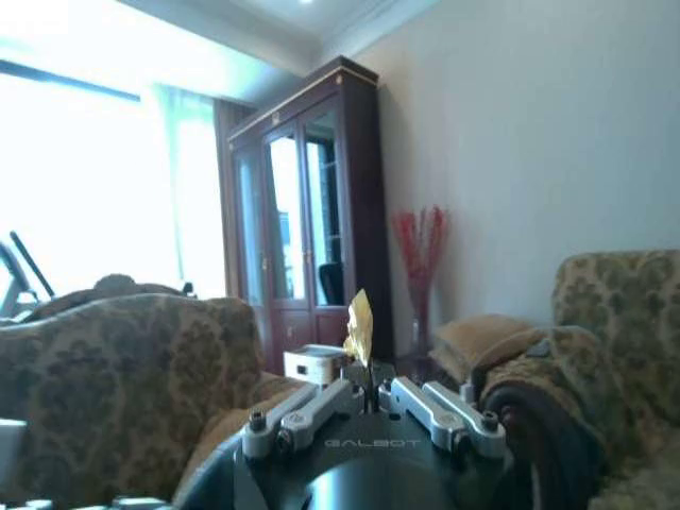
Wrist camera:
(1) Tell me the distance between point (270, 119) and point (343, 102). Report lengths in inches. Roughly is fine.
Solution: About 34 inches.
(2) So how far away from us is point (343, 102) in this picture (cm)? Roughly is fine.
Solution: About 239 centimeters.
